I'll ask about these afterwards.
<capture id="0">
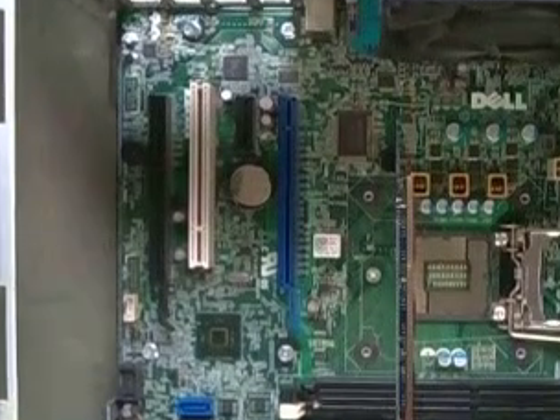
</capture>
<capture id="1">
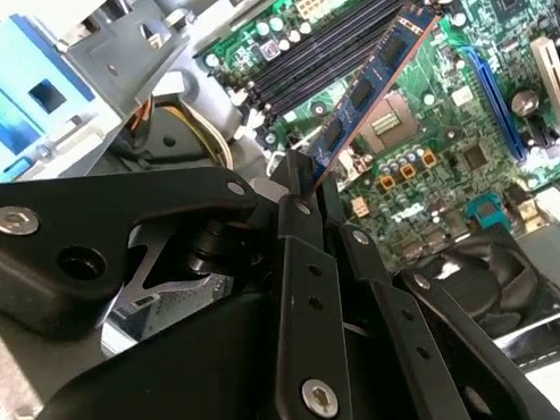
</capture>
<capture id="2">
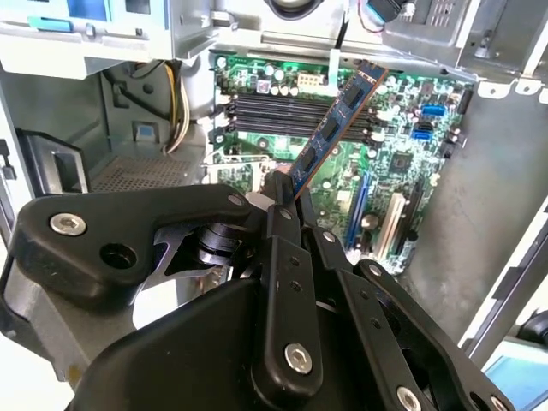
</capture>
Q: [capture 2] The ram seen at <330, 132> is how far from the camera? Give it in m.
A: About 0.139 m.
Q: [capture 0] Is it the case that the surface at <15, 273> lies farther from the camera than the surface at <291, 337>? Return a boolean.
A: False
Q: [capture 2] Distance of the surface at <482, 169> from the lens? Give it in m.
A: About 0.306 m.
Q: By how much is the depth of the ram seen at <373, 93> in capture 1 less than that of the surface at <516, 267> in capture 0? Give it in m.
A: 0.200 m.
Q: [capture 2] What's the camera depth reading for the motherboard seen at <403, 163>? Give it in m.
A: About 0.359 m.
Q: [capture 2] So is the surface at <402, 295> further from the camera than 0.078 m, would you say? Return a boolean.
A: True
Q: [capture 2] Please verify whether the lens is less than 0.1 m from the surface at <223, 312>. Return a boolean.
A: True
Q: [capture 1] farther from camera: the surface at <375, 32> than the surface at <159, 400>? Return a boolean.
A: True
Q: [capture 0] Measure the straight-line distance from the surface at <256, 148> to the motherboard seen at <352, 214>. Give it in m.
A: About 0.055 m.
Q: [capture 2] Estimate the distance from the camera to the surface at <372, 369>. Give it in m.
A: About 0.067 m.
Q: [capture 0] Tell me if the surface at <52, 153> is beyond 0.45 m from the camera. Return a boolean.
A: False
